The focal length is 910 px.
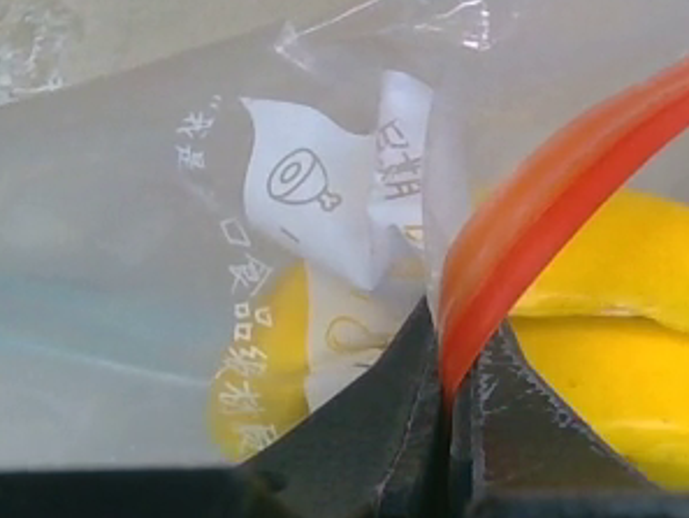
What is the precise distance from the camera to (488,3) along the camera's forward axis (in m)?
0.363

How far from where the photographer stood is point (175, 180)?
1.118ft

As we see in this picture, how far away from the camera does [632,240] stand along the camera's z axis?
0.159m

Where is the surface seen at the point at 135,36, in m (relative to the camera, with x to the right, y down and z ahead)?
(-0.076, -0.083, 0.346)

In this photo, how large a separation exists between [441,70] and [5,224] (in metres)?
0.167

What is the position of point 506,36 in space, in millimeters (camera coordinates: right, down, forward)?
(67, -93, 365)

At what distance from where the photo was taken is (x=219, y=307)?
34.0cm

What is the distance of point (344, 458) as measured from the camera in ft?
0.276

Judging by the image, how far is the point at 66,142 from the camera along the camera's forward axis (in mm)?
340

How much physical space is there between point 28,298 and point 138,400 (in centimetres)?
5.0

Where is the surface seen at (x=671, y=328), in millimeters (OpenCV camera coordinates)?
(56, 12, 150)

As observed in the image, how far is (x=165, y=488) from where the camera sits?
1.41 inches

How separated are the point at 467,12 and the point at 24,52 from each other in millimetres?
167

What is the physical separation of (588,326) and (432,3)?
23.6 cm

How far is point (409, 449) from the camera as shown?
8.5 centimetres

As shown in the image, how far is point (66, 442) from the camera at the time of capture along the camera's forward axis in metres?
0.330

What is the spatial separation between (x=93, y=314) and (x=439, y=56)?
0.160 meters

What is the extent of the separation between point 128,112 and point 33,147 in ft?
0.111
